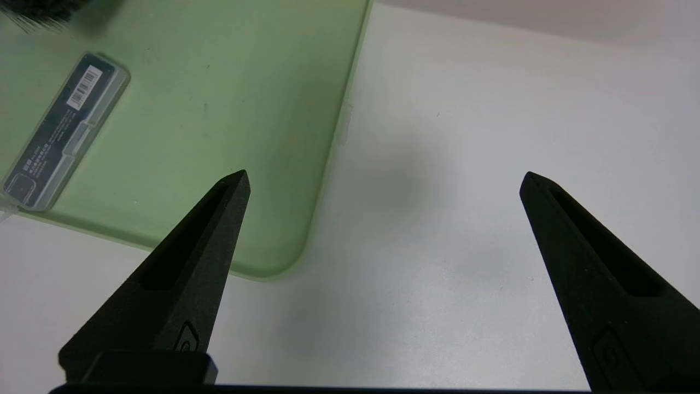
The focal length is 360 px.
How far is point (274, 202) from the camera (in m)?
0.26
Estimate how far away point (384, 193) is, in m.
0.26
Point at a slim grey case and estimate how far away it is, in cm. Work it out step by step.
Pixel: (63, 134)
Endpoints: (20, 206), (110, 60)
Span in the image = sqrt((110 - 20)**2 + (206 - 60)**2) = 172 px
Physical span ~ 12.7 cm
Distance = focal length * physical span / span in the image = 360 * 12.7 / 172 = 26.6 cm
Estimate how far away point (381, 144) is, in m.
0.26
